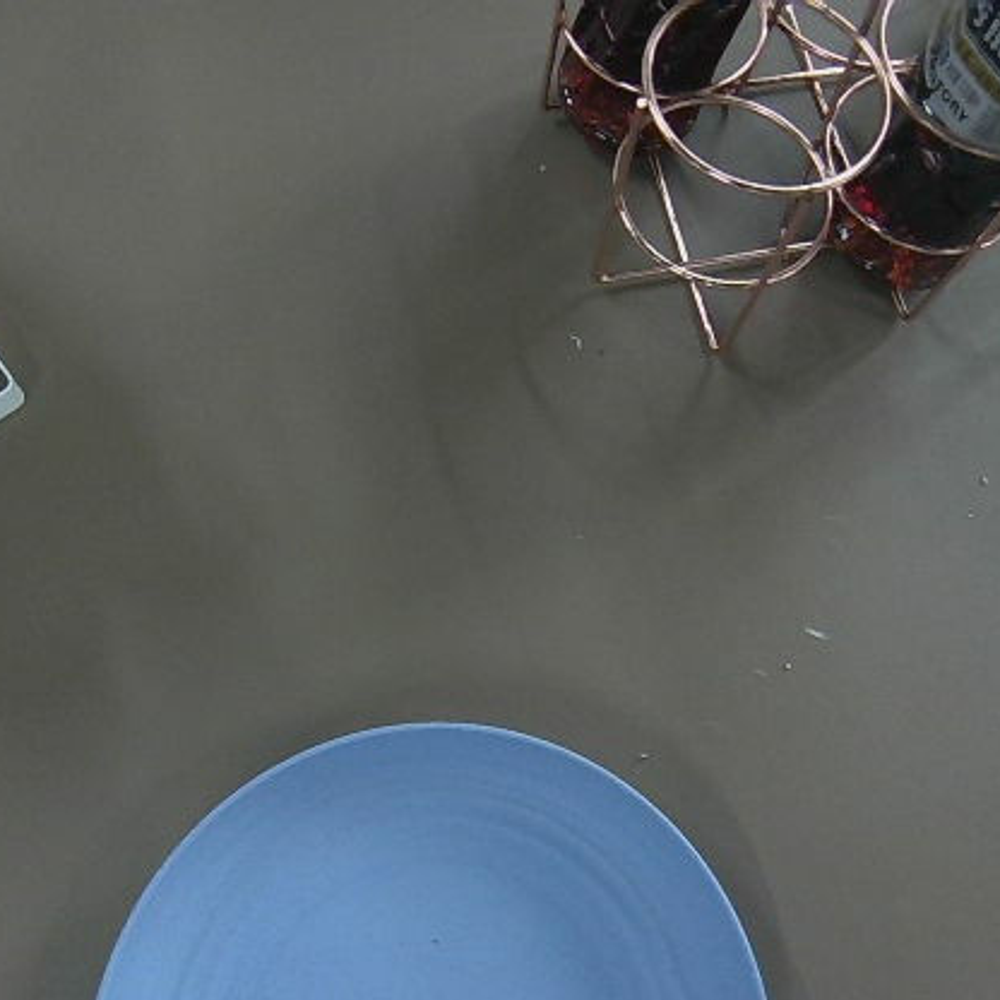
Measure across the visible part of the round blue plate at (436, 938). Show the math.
Physical size ≈ 21.2 cm
Edge pixels: (121, 938), (743, 938)
Apparent size = 743 - 121 = 622 px
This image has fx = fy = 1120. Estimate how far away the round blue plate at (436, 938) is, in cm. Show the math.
Distance from the camera = focal length * physical size / apparent size = 1120 * 21.2 / 622 = 38.2 cm
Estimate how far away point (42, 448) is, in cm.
44.0
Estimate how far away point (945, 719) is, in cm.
44.0
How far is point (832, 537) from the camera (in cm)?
45.8
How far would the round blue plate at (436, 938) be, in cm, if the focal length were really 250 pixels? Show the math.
Distance from the camera = focal length * physical size / apparent size = 250 * 21.2 / 622 = 8.5 cm
